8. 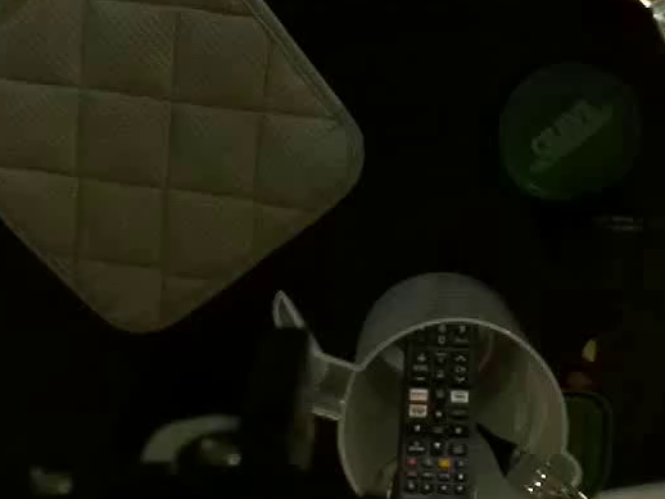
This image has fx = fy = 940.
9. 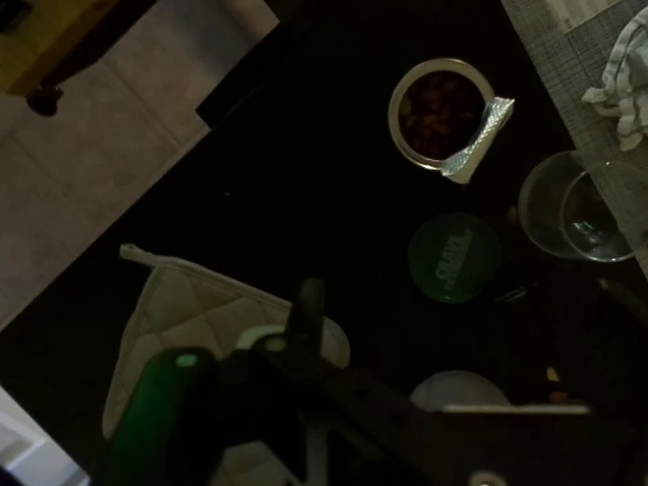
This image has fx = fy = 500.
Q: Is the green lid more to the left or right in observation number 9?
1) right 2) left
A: 1)
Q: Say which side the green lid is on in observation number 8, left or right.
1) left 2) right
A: 2)
